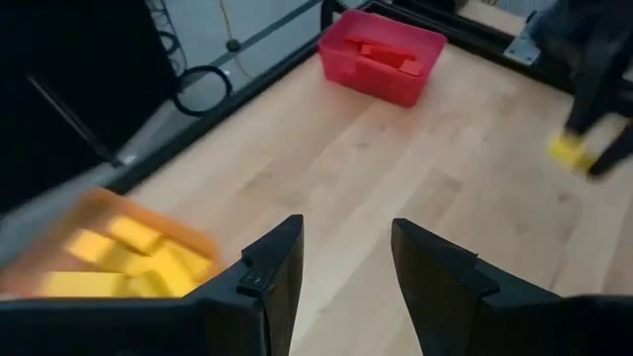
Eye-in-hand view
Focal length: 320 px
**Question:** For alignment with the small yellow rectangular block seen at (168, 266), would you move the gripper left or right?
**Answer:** left

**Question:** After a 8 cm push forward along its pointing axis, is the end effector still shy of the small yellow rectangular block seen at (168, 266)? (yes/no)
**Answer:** Yes.

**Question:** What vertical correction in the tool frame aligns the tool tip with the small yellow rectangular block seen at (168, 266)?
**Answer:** 14.9 cm down.

